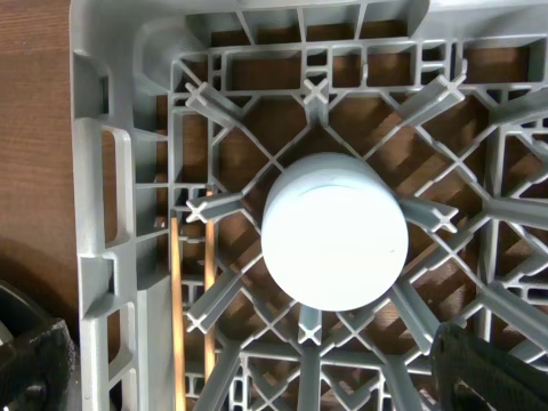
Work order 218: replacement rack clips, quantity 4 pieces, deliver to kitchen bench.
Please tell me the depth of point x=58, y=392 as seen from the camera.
8.6 cm
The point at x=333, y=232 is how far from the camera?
14.6 cm
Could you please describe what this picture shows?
A grey plastic rack on a brown wooden surface holds a round white object and a pair of thin wooden sticks, with dark gripper parts visible at the lower edges.
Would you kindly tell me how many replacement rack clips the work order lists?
The work order lists 4 pieces.
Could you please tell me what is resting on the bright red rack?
The rack is grey, not red.
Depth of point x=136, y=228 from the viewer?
21.2 cm
